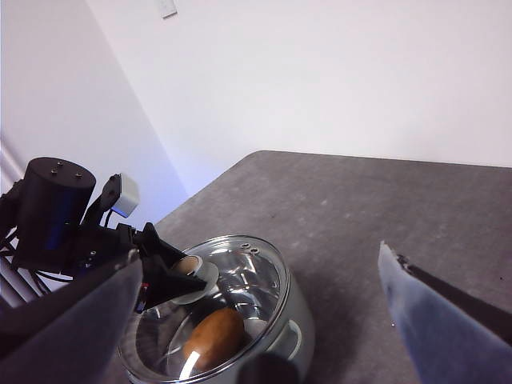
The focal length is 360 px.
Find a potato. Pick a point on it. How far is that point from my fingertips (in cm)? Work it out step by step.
Where the fingertips would meet: at (262, 260), depth ≈ 13.4 cm
Potato: at (212, 337), depth ≈ 46.4 cm
Forward = object depth − fingertip depth = 46.4 − 13.4 = 33.0 cm
Right of the fingertips ≈ -6.4 cm
Down from the fingertips ≈ 16.2 cm
Distance = √(forward² + right² + down²) = √(33.0² + (-6.4)² + 16.2²) = 37.3 cm
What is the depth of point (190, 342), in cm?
47.0
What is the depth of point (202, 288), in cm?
46.4
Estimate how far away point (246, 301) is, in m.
0.58
